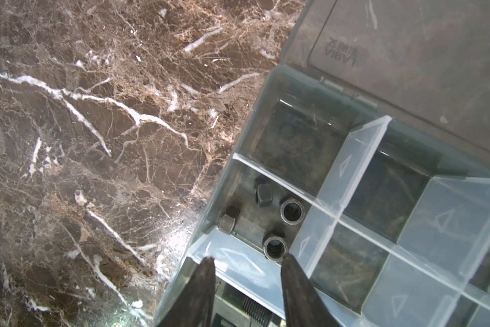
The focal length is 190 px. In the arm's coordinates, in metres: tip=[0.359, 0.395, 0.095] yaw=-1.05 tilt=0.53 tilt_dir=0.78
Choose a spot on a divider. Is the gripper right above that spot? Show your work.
Divider: at (242, 262)
Spot straight below the gripper: (259, 223)
Error right in the picture ~ -0.010 m
Error up in the picture ~ -0.019 m
Picture right, in the arm's axes = (cos(yaw), sin(yaw)) = (cos(-1.05), sin(-1.05)) = (0.498, -0.867)
Picture up, in the arm's axes = (-sin(yaw), cos(yaw)) = (0.867, 0.498)
Move = error right * picture right + error up * picture up = -0.010 * (0.498, -0.867) + (-0.019) * (0.867, 0.498) = (-0.021, -0.001) m
Goal = tip + move = (0.359, 0.395) + (-0.021, -0.001) = (0.338, 0.394) m
Distance to move = sqrt((-0.021)**2 + (-0.001)**2) = 0.021 m
Lined up (within 0.02 m)? 0.021 >= 0.02, so no
